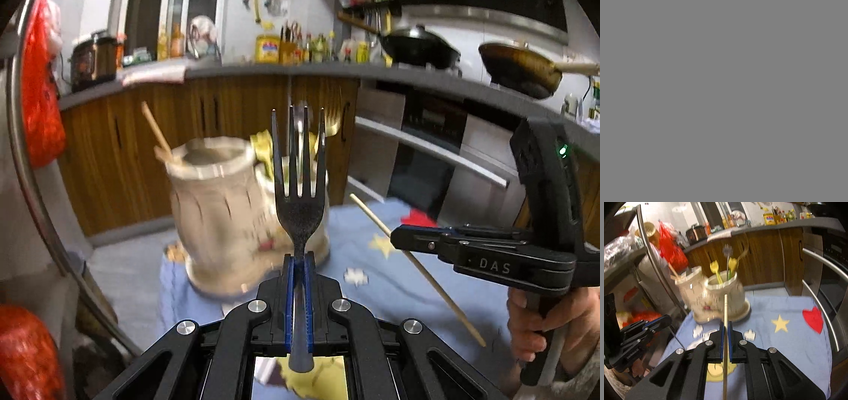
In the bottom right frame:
### Determine whether the cream two-pot ceramic utensil holder near x=713, y=299 or point x=694, y=263 is closer to the camera.
the cream two-pot ceramic utensil holder near x=713, y=299

### Which of point x=728, y=222 and the blue cartoon cloth near x=787, y=339 is the camera farther from?
point x=728, y=222

### When you look at this picture and think about how far things are from the camera, which would you say is nearer, point x=735, y=282 or point x=687, y=304?
point x=735, y=282

### Find the depth of point x=695, y=241. Roughly is fine.
977 millimeters

### the camera and point x=750, y=298 less than 100 millimeters apart? Return a boolean.
false

